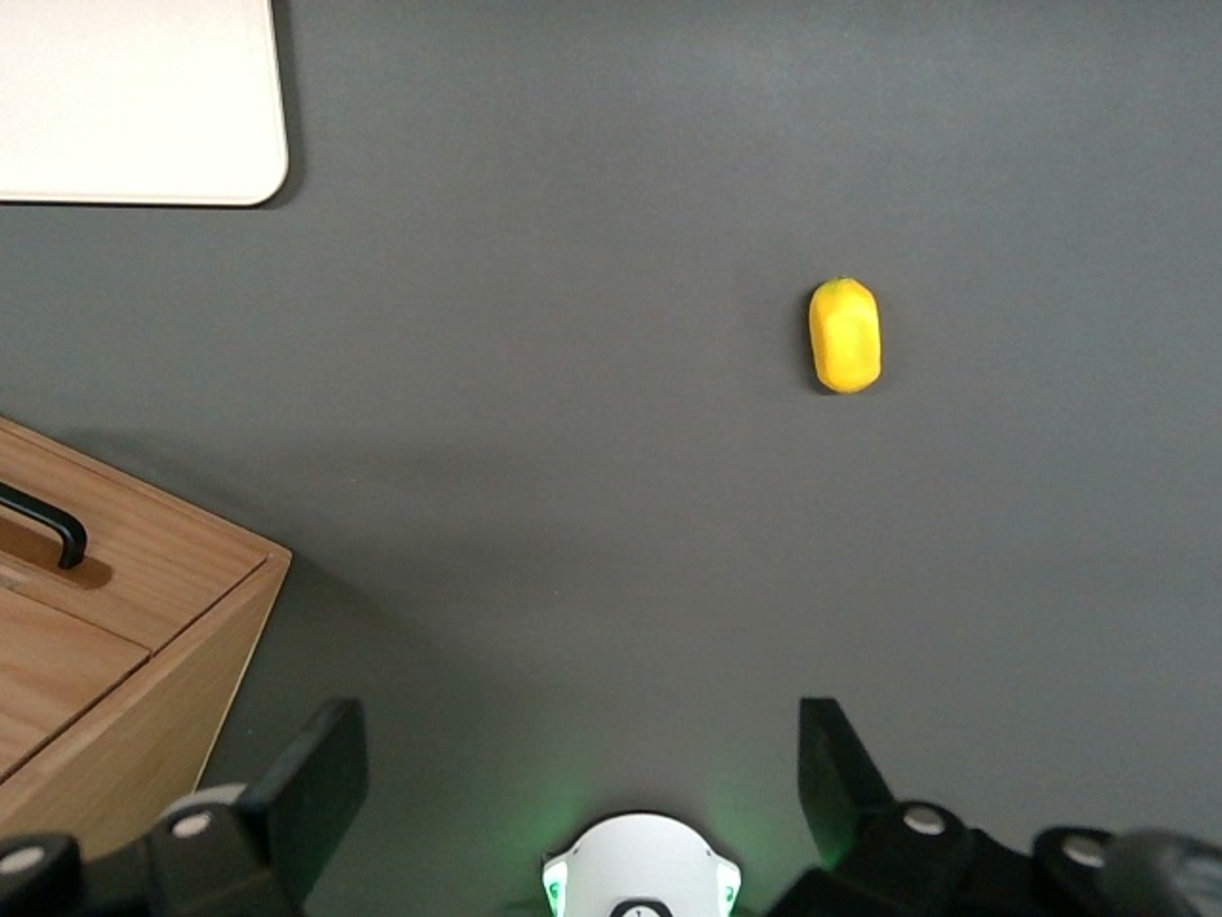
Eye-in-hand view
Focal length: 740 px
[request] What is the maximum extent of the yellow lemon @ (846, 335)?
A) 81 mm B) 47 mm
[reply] A
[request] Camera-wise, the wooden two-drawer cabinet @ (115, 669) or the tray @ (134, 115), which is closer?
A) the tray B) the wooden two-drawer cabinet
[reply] B
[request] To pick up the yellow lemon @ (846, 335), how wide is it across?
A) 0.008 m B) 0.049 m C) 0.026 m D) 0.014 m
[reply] B
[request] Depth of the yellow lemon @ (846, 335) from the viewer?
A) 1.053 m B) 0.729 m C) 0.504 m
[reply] C
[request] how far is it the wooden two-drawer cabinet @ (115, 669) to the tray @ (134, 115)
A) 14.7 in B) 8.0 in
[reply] A
